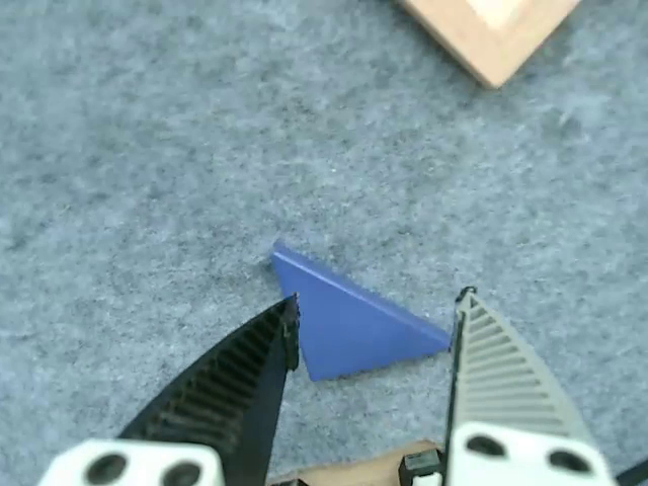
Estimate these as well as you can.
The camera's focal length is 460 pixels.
Which is nearer to us in this shot, point [33, 407] or the blue triangle at [344, 329]? Reply in plain English. In the comparison between point [33, 407] and the blue triangle at [344, 329], the closer to the camera is the blue triangle at [344, 329].
From where this photo was taken, how far away is point [516, 395]? (Unit: cm) Reply in plain English. Point [516, 395] appears at a camera distance of 8.6 centimetres.
Work out how far point [350, 277] is from the camera's viewpoint. (Unit: cm) Reply in plain English. The distance from the camera to point [350, 277] is 14.3 centimetres.
In this image, is point [442, 337] over 20 centimetres away from the camera? no
